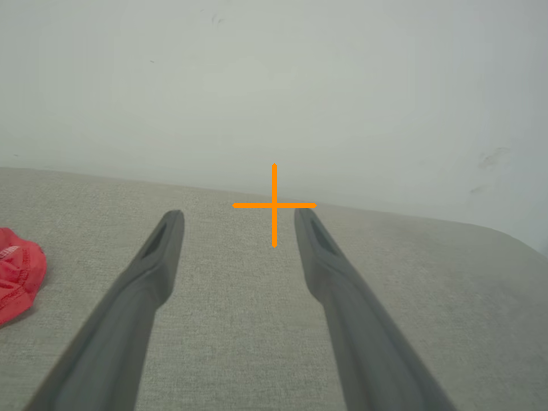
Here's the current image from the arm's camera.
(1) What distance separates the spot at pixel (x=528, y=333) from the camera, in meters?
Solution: 0.333 meters
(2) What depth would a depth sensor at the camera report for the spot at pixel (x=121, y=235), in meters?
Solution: 0.300 meters
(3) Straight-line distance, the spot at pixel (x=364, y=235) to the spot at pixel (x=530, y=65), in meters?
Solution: 0.612 meters
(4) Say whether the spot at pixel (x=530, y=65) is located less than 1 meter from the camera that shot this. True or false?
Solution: True
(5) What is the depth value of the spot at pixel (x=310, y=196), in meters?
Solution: 0.700 meters
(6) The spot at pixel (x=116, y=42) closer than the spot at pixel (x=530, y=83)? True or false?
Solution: True
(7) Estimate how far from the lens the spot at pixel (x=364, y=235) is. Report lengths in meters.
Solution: 0.434 meters
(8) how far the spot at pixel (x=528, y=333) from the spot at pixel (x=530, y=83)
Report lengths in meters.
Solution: 0.625 meters
